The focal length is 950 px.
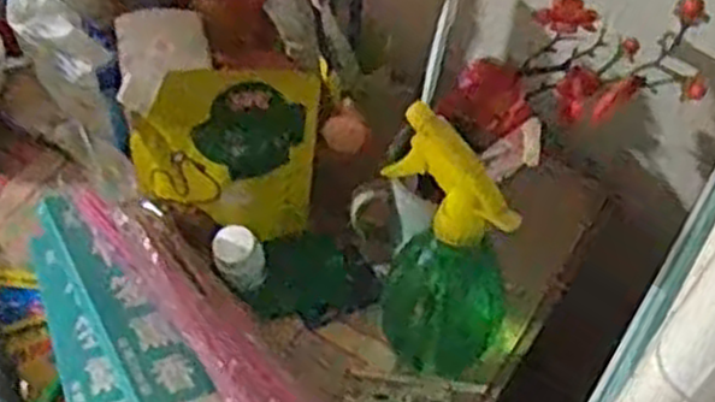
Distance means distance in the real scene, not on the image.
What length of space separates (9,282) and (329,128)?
0.265 metres

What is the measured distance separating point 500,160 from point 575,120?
0.228 feet

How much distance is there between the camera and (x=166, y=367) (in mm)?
642

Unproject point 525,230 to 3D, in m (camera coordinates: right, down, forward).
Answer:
(0.124, 0.023, 0.713)

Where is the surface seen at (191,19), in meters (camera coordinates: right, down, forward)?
(-0.120, -0.128, 0.708)

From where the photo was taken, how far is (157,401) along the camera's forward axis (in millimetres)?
634

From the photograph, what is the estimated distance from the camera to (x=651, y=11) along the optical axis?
685 millimetres

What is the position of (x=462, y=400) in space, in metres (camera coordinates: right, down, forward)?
(0.076, 0.144, 0.677)

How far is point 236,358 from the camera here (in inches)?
25.14

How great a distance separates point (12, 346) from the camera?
0.676 metres

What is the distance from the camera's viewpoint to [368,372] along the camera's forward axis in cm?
67.6

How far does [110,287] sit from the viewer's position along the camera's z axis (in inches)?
26.59

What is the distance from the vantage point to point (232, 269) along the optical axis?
68.4 centimetres

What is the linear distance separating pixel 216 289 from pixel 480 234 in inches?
7.76

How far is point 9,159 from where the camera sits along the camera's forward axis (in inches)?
30.01
